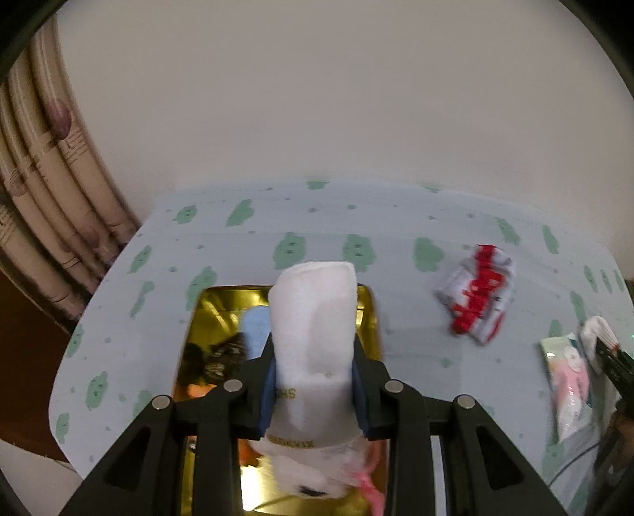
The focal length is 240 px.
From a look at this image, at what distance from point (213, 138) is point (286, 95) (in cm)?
17.0

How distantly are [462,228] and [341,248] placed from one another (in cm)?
20.1

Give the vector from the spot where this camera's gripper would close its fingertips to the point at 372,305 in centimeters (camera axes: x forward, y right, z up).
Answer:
(8.4, 5.4, 0.7)

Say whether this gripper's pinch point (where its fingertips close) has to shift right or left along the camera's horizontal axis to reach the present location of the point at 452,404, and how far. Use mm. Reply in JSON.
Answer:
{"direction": "right", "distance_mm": 47}

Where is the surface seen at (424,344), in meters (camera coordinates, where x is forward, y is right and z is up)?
(0.234, 0.120, -0.075)

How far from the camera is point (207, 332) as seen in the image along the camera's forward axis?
0.238m

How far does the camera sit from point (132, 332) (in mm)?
266

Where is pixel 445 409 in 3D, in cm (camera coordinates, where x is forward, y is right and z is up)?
(6.5, 4.6, -4.7)

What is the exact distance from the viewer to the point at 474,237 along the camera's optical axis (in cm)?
31.6

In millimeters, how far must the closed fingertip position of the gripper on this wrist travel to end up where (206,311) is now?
160

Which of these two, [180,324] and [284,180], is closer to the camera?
[180,324]

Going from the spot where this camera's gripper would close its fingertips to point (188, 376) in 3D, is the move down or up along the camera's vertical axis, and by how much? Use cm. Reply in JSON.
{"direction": "down", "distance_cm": 6.0}

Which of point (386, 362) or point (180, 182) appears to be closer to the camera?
point (386, 362)

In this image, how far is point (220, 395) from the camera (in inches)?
2.76

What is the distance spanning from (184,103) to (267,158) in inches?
8.14

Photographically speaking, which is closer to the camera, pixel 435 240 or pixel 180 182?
pixel 435 240

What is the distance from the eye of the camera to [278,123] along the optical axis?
0.352 m

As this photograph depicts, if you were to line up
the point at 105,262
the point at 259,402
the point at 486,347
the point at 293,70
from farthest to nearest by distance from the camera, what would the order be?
the point at 105,262 > the point at 293,70 > the point at 486,347 > the point at 259,402

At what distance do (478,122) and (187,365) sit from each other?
50.4 cm

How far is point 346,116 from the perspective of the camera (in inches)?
12.71

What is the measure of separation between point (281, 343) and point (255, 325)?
4.92 inches

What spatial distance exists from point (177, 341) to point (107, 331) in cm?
15.0

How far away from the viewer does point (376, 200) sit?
0.382m

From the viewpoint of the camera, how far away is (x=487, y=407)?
176 millimetres

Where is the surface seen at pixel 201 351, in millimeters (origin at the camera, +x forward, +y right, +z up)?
(221, -113, -79)

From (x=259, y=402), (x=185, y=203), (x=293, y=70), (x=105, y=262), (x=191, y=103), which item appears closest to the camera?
(x=259, y=402)

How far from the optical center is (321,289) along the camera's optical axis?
0.108 meters
